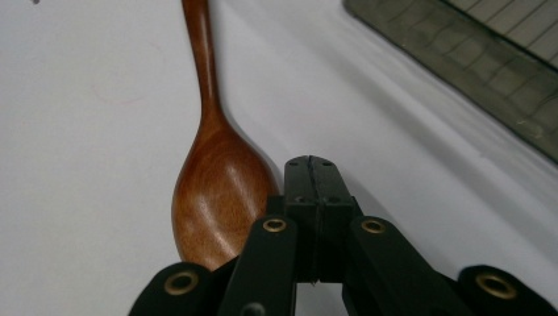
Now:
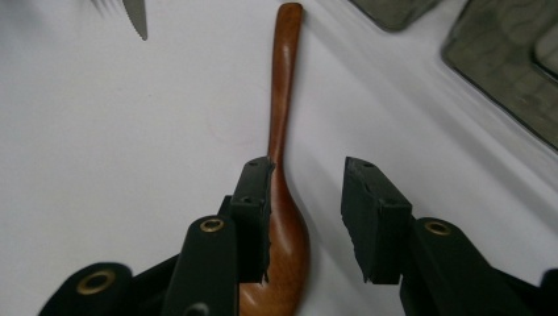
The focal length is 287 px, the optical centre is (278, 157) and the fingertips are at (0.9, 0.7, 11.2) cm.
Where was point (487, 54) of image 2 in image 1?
[386, 2]
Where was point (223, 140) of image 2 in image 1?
[107, 99]
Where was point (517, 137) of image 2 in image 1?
[421, 82]
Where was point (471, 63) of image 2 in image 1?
[371, 9]
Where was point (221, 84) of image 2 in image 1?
[112, 44]
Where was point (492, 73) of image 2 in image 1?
[393, 19]
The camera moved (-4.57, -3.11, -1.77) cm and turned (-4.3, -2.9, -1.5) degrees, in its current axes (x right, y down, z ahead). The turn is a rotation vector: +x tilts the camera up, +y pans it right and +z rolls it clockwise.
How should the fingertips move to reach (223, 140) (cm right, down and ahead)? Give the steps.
Same point in image 1: (107, 99)
Lens distortion: small
Without the rotation = (107, 99) rotated by (4.3, 2.9, 1.5) degrees = (125, 74)
Parallax in x = 125 - 223 = -98 px
Pixels from centre = 125 - 278 = -153 px
Depth = (focal length · move right - pixels from centre · move ahead) / parallax = (287 · (-4.57) - (-153) · (-1.77)) / (-98) = (-1311.59 - 270.81) / (-98) = -1582.4 / (-98) = 16.1 cm
Right of the camera = (x - centre x) · depth / focal length = (223 - 278) · 16.1 / 287 = -3.1 cm
Down from the camera = (y - centre y) · depth / focal length = (140 - 157) · 16.1 / 287 = -1.0 cm
Offset = (right, down, depth) - fingertips = (-3.1, -1.0, 16.1) - (0.9, 0.7, 11.2) = (-4.0, -1.7, 4.9) cm
Would the fingertips close on that exact spot? no
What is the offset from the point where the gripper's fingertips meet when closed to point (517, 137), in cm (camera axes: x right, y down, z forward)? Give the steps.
Same point in image 1: (421, 82)
Lens distortion: small
Without the rotation = (421, 82) rotated by (4.3, 2.9, 1.5) degrees = (446, 60)
Parallax in y = 60 - 137 = -77 px
Pixels from centre = 60 - 157 = -97 px
Depth = (focal length · move down - pixels from centre · move ahead) / parallax = (287 · (-3.11) - (-97) · (-1.77)) / (-77) = (-892.57 - 171.69) / (-77) = -1064.26 / (-77) = 13.8 cm
Right of the camera = (x - centre x) · depth / focal length = (517 - 278) · 13.8 / 287 = 11.5 cm
Down from the camera = (y - centre y) · depth / focal length = (137 - 157) · 13.8 / 287 = -1.0 cm
Offset = (right, down, depth) - fingertips = (11.5, -1.0, 13.8) - (0.9, 0.7, 11.2) = (10.6, -1.7, 2.6) cm
Would the fingertips close on that exact spot? no
